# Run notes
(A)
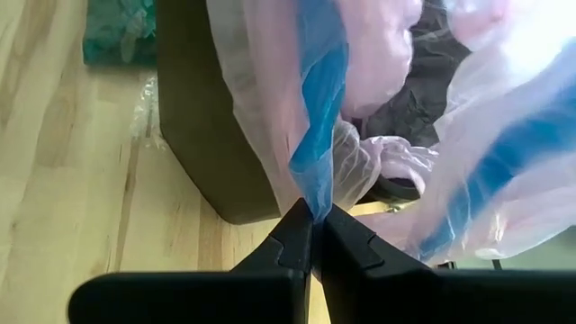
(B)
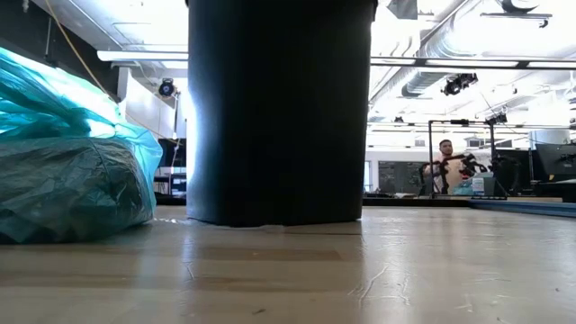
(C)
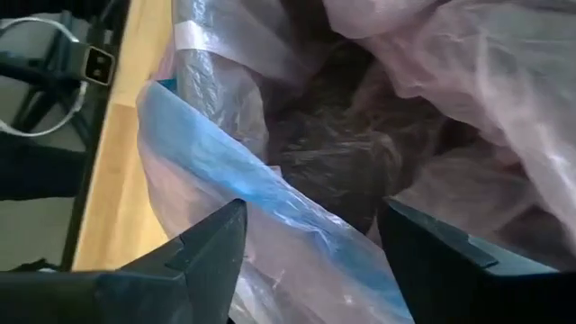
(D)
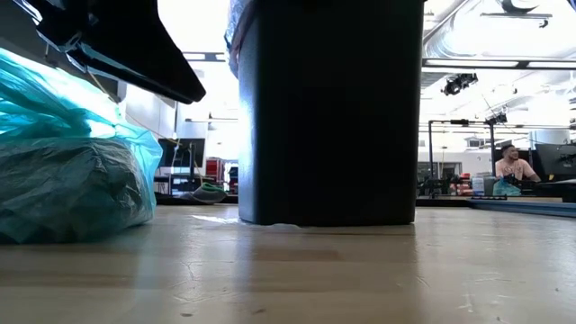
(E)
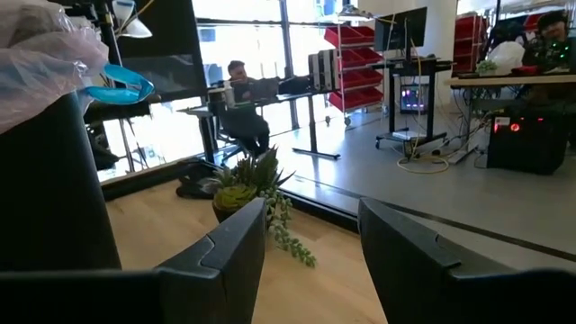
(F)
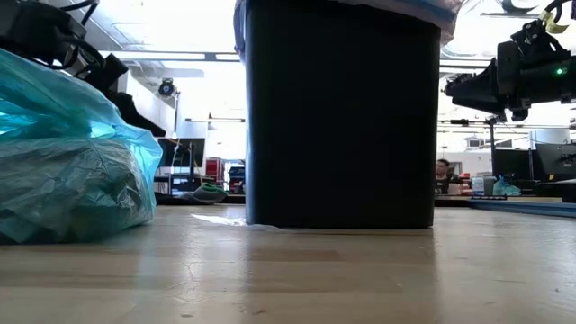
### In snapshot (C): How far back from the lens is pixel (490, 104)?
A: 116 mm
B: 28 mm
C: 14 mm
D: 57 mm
A

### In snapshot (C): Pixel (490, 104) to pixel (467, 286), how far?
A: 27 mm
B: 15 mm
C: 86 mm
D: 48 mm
C

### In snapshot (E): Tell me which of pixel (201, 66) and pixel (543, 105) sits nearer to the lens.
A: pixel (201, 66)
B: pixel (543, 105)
B

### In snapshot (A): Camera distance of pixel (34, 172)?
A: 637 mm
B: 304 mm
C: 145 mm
B

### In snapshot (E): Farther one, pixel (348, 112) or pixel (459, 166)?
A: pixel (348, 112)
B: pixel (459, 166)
A

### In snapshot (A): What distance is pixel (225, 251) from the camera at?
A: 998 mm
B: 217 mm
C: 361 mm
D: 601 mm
C

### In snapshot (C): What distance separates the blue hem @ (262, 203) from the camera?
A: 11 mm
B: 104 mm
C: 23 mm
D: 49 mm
B

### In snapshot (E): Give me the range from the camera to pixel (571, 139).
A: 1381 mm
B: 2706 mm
B

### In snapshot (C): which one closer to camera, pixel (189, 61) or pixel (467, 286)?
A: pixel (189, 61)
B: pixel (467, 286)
B

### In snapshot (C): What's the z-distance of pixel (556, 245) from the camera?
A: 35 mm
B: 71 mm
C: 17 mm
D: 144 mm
D

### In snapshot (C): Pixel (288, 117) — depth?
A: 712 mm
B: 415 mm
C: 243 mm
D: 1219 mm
C

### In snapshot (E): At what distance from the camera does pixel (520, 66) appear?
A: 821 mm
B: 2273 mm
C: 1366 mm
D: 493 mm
B

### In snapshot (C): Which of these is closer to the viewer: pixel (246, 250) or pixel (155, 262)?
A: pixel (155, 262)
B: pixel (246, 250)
A

